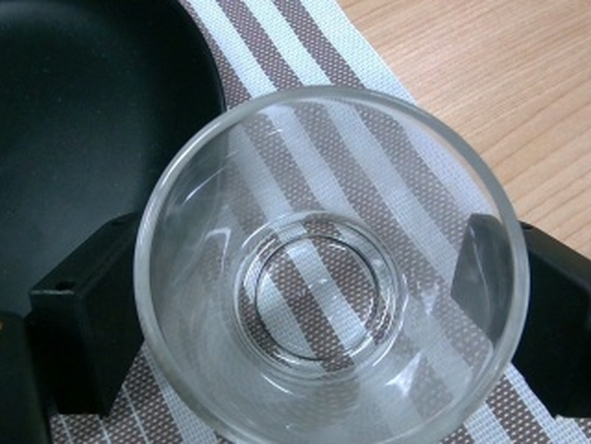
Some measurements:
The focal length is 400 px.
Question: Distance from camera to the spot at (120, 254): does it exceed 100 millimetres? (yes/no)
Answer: No.

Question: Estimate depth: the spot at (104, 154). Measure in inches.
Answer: 6.6 inches.

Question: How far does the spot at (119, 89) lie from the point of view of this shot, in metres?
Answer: 0.174 metres.

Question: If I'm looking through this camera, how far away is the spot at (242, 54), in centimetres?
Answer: 18.7 centimetres.

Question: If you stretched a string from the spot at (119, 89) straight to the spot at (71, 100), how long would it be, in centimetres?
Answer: 2.3 centimetres.

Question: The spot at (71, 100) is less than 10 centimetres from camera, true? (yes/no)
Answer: No.

